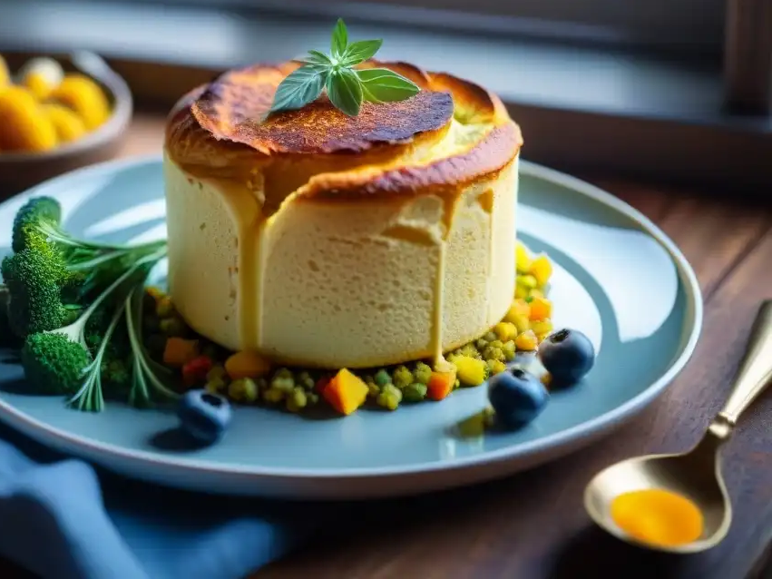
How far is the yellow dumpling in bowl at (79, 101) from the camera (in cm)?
67.6
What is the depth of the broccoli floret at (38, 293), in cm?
50.0
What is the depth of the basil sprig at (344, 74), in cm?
52.3
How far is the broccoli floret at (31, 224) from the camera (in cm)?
55.0
